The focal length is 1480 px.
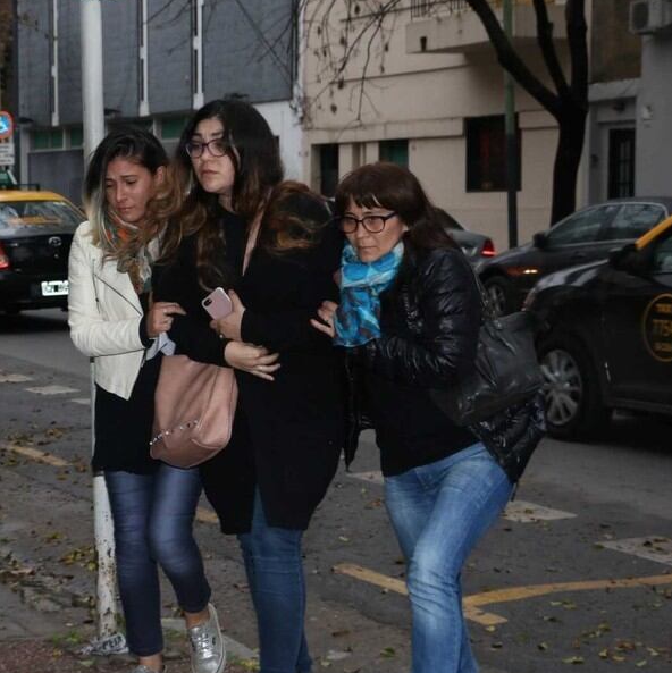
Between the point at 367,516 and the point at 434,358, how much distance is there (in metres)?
4.13

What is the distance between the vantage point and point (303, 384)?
406cm

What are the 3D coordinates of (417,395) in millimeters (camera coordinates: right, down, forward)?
(222, 162, 4044)

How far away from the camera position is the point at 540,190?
991 inches

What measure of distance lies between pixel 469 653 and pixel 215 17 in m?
32.4

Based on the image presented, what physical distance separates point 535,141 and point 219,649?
2156 cm

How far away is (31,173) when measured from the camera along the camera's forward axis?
156 feet

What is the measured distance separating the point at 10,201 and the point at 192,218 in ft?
47.0

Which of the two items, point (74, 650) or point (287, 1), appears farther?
point (287, 1)

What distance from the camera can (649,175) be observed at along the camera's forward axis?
2170 centimetres

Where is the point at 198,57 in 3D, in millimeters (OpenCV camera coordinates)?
(-3421, -6926, 36560)

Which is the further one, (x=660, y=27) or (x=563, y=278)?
(x=660, y=27)

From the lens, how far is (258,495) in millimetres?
4119

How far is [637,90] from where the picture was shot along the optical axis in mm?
22596

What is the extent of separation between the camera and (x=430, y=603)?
402cm

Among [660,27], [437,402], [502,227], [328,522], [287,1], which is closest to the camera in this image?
[437,402]

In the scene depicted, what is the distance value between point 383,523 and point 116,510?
352cm

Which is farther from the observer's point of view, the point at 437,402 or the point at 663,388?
the point at 663,388

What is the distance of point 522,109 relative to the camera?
25500 mm

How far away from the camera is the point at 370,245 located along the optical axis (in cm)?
398

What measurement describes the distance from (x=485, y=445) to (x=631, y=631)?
223cm

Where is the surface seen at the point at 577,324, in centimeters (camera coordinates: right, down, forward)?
(167, -9, 1020)

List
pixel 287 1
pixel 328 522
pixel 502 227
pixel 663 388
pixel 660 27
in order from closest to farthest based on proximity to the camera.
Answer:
pixel 328 522 < pixel 663 388 < pixel 660 27 < pixel 502 227 < pixel 287 1
